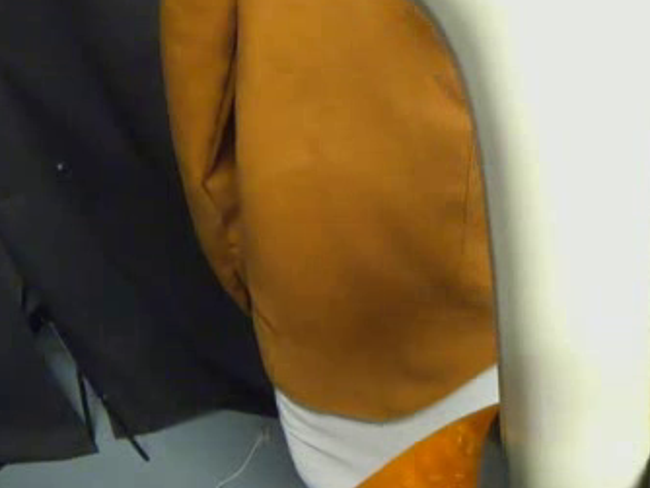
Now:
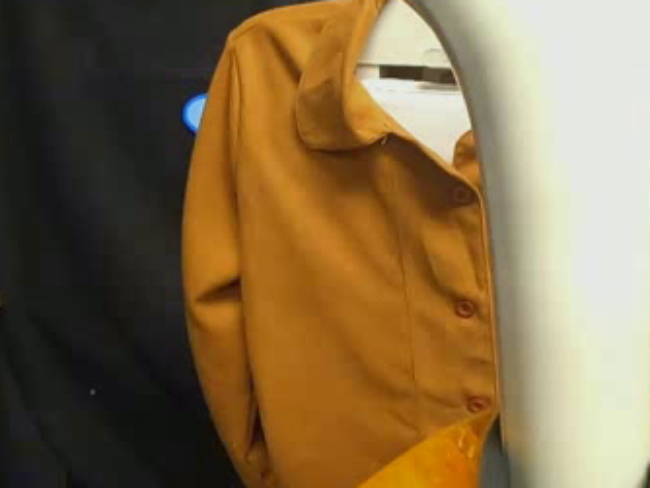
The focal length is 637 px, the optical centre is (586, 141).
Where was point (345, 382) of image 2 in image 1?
[376, 28]
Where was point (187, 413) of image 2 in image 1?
[164, 185]
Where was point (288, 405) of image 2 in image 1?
[281, 66]
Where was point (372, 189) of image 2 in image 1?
out of view
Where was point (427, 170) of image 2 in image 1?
out of view
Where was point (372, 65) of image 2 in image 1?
out of view
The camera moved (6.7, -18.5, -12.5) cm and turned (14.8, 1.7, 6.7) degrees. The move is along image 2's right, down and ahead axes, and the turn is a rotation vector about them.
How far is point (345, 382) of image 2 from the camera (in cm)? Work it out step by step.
Same point in image 1: (376, 28)
Lens distortion: too large to triangulate
Estimated depth ≈ 43.4 cm
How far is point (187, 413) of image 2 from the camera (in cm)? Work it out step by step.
Same point in image 1: (164, 185)
Lens distortion: too large to triangulate
Estimated depth ≈ 79.7 cm
